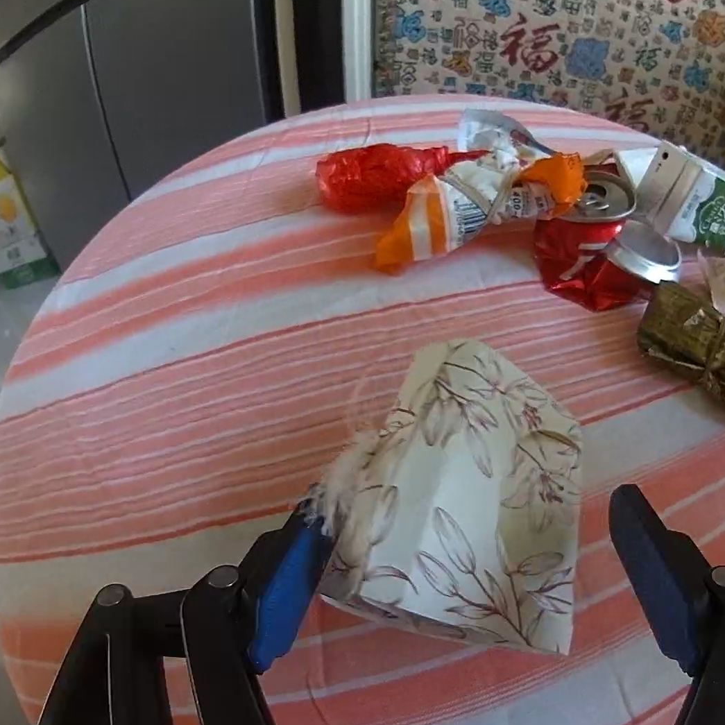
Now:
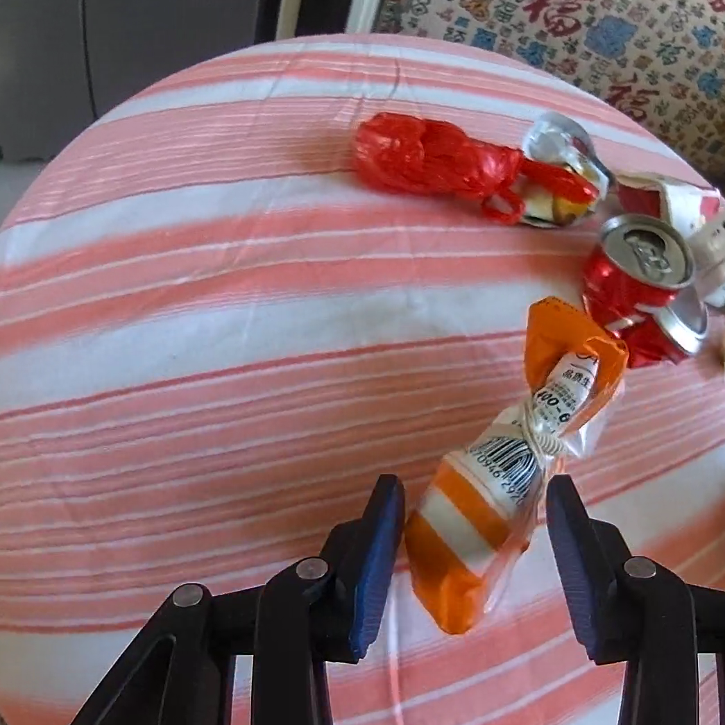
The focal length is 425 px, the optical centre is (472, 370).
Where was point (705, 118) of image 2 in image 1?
[705, 113]
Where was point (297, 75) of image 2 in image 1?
[282, 146]
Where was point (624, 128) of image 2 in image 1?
[600, 128]
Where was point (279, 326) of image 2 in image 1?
[254, 316]
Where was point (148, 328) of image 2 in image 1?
[158, 332]
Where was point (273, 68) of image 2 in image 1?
[262, 145]
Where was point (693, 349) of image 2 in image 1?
[661, 280]
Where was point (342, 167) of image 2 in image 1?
[314, 203]
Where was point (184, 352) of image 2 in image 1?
[181, 344]
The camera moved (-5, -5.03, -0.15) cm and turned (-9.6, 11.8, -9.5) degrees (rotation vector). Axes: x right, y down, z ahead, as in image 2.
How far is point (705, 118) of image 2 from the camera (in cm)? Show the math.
Same point in image 1: (705, 113)
Lens distortion: too large to triangulate
Depth ≈ 71.3 cm
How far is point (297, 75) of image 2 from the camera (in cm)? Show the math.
Same point in image 1: (282, 146)
Lens distortion: too large to triangulate
Depth ≈ 20.6 cm
